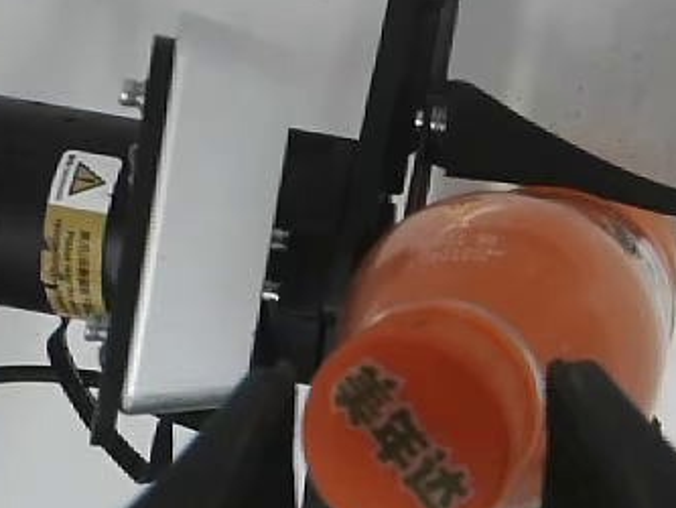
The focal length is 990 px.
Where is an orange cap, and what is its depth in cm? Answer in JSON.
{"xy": [421, 421], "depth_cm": 12.5}
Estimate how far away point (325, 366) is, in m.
0.132
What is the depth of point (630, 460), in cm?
9.3
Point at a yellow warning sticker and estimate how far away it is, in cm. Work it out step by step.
Position in the image: (78, 177)
Edge pixels: (71, 320), (86, 154)
Apparent size = √((86 − 71)² + (320 − 154)²) = 167 px
True size ≈ 4.5 cm
Distance from the camera = focal length × true size / apparent size = 990 × 4.5 / 167 = 26.7 cm
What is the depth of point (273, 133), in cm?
18.0
